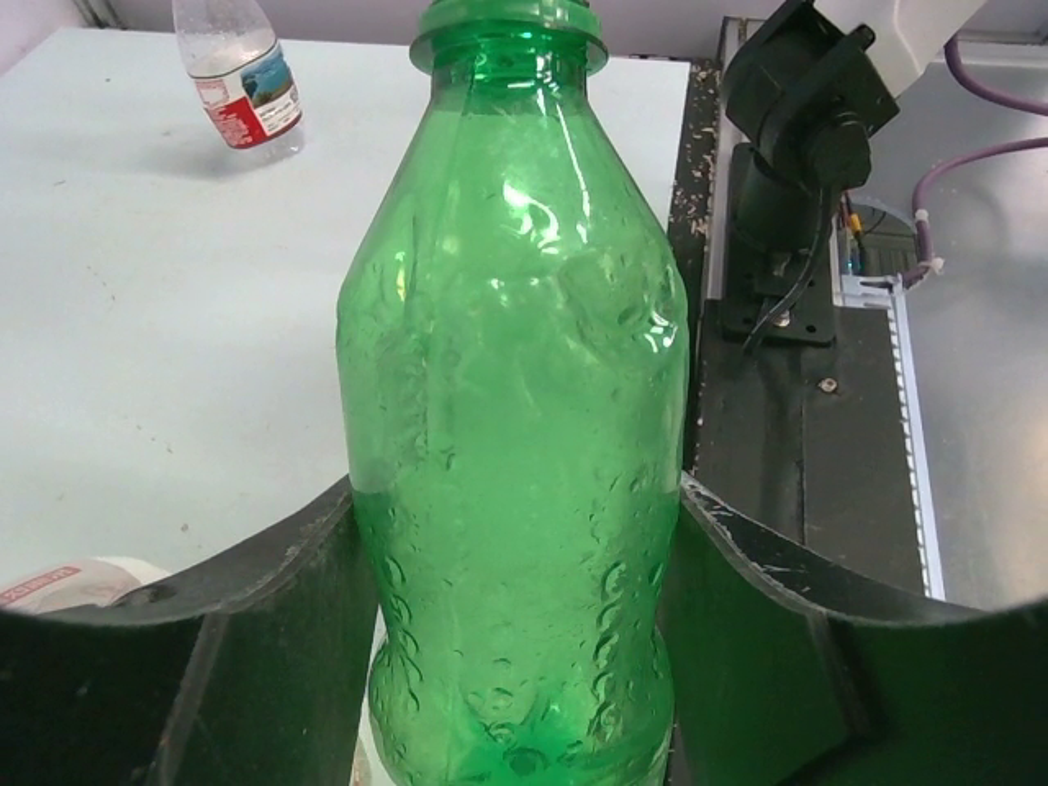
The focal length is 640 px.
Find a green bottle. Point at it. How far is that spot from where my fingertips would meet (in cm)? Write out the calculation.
Where the fingertips would meet: at (521, 474), depth ≈ 14.9 cm
Green bottle: at (514, 326), depth ≈ 9.2 cm
Forward = object depth - fingertip depth = 9.2 - 14.9 = -5.7 cm
Right of the fingertips ≈ 0.0 cm
Down from the fingertips ≈ -2.8 cm
Distance = √(forward² + right² + down²) = √((-5.7)² + 0.0² + (-2.8)²) = 6.4 cm
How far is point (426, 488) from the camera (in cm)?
10.0
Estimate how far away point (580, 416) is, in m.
0.096
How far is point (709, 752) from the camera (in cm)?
10.0
